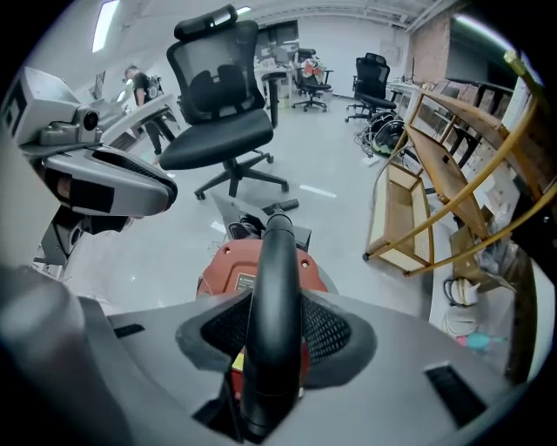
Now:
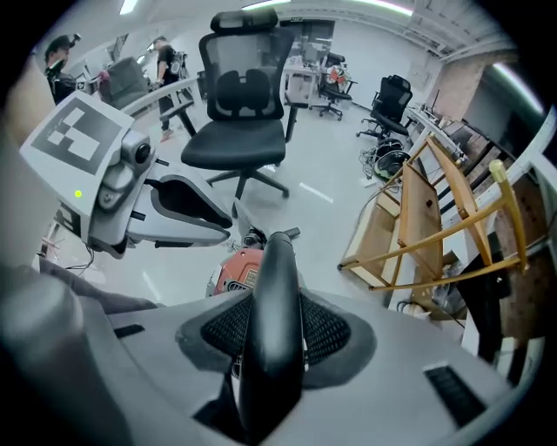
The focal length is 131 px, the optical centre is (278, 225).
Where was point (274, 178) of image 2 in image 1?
[270, 172]
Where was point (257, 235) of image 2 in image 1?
[251, 225]
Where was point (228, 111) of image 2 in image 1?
[207, 113]
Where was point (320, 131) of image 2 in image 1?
[308, 123]
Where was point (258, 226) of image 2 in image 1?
[251, 212]
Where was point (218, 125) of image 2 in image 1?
[198, 127]
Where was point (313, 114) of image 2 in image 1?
[297, 111]
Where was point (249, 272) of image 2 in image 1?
[239, 277]
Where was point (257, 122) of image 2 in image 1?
[238, 115]
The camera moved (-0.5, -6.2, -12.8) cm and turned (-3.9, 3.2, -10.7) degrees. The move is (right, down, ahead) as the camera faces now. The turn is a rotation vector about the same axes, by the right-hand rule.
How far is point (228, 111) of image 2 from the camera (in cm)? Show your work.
Match in image 1: (207, 113)
Lens distortion: too large to triangulate
Depth by eye ~ 63.0 cm
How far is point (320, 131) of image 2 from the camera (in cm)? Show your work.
Match in image 1: (308, 123)
Lens distortion: too large to triangulate
Depth by eye ~ 154.6 cm
